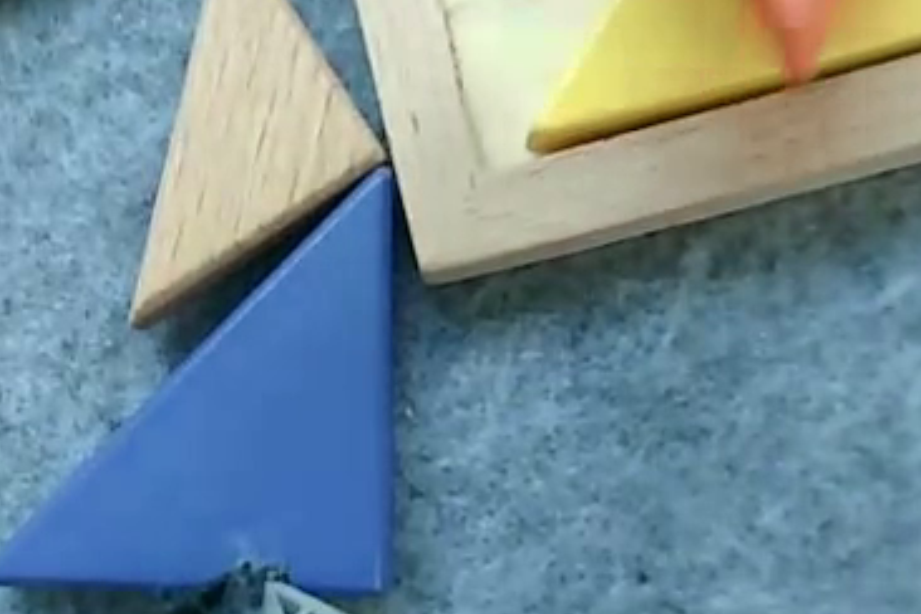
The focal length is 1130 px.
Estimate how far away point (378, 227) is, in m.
0.123
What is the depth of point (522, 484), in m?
0.127
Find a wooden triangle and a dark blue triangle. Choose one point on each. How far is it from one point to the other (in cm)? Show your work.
Wooden triangle: pixel (252, 117), depth ≈ 12.5 cm
Dark blue triangle: pixel (252, 444), depth ≈ 12.2 cm
Gap in the image plane ≈ 3.6 cm
Depth gap = 12.5 − 12.2 = 0.3 cm
Distance = √(gap in the image plane² + depth gap²) = √(3.6² + 0.3²) = 3.6 cm
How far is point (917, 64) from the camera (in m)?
0.114
